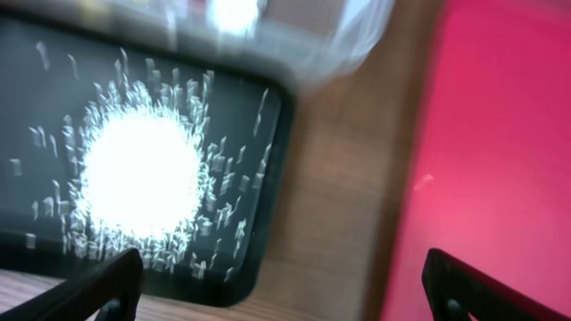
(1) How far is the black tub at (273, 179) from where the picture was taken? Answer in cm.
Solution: 25.1 centimeters
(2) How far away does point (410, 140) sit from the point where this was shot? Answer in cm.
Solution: 27.0 centimeters
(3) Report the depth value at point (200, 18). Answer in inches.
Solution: 9.0 inches
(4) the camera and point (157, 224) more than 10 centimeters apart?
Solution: yes
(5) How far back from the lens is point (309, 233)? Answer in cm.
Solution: 25.8 centimeters
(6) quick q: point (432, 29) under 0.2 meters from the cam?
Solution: no
